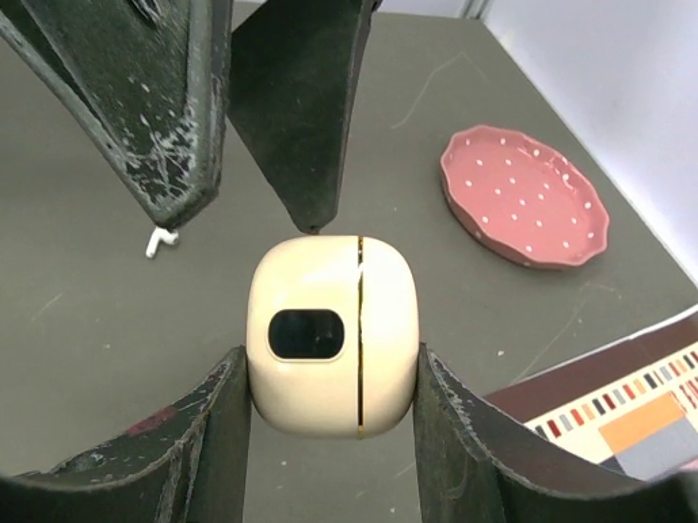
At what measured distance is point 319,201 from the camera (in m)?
0.185

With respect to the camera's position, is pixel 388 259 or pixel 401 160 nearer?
pixel 388 259

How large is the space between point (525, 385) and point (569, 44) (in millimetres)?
523

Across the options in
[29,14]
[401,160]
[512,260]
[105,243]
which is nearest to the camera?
[29,14]

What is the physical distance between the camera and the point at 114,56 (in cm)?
9.7

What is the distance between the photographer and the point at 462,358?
0.435m

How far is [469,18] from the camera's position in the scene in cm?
87.0

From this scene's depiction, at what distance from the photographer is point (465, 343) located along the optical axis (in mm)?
445

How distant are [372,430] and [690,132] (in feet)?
2.099

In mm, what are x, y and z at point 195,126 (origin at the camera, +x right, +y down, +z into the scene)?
(-27, -24, 96)

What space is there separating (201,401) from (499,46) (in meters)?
0.822

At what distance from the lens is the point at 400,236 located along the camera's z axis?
49.9cm

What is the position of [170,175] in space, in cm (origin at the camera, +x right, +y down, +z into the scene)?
(-3.3, -1.6, 9.8)

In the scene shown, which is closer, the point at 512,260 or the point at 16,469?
the point at 16,469

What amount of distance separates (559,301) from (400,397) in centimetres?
42.3

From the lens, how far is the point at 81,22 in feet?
0.320

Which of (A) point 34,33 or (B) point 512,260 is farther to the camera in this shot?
(B) point 512,260

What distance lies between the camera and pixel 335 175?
184 millimetres

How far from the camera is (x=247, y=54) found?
19.2cm

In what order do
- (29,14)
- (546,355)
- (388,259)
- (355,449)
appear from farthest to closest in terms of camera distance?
1. (546,355)
2. (355,449)
3. (388,259)
4. (29,14)

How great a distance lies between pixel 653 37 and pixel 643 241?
244 mm

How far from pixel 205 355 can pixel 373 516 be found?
6.21 inches

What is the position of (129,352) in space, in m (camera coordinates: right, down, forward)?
(-0.148, 0.062, 0.356)
